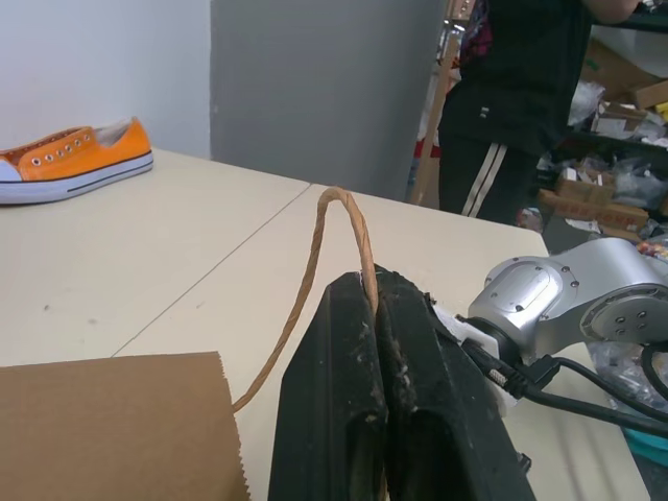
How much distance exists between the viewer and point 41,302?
1.146ft

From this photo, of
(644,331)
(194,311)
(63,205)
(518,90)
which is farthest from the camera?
(518,90)

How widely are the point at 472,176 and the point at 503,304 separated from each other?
0.791 metres

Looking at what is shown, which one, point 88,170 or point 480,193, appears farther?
point 480,193

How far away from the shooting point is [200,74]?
0.874 metres

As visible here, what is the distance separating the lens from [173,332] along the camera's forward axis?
341mm

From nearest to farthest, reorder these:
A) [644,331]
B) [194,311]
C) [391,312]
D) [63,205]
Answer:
[391,312]
[644,331]
[194,311]
[63,205]

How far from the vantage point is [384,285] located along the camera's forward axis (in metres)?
0.081

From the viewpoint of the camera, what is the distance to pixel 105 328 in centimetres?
33.4

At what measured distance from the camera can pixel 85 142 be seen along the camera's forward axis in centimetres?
55.0

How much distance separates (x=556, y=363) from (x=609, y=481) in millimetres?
93

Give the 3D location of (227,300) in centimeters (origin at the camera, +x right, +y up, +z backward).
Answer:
(-10.1, -4.3, -38.6)

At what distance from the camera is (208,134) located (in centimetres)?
95.6

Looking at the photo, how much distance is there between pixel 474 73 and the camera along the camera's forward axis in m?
0.935

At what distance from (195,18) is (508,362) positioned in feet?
2.864

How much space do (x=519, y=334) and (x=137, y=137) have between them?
0.602 m

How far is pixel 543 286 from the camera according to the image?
0.257m

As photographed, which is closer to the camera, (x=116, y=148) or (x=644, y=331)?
(x=644, y=331)

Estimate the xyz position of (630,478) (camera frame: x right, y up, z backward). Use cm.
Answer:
(19.5, -14.9, -27.2)

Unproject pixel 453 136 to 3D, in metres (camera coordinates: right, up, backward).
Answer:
(0.281, 0.281, -0.982)

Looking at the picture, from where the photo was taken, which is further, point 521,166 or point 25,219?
point 521,166

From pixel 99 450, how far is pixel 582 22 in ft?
3.645

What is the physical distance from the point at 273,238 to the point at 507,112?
69.6 cm
